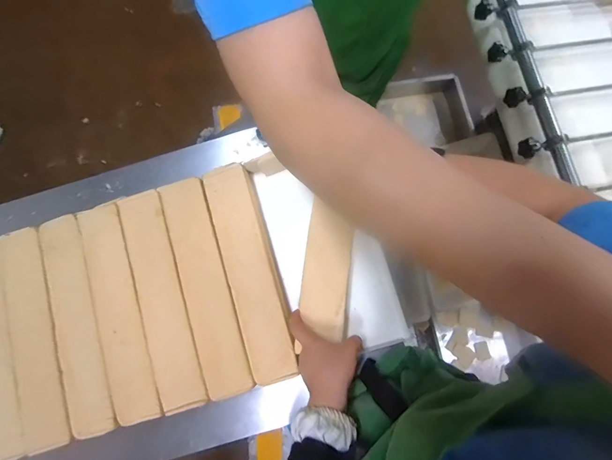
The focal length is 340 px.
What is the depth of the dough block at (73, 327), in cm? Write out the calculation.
Opposite edges: (54, 219), (96, 436)
Actual size ≈ 35.5 cm
Apparent size = sqrt((96 - 54)^2 + (436 - 219)^2) = 221 px
Depth = focal length * actual size / apparent size = 340 * 35.5 / 221 = 54.6 cm
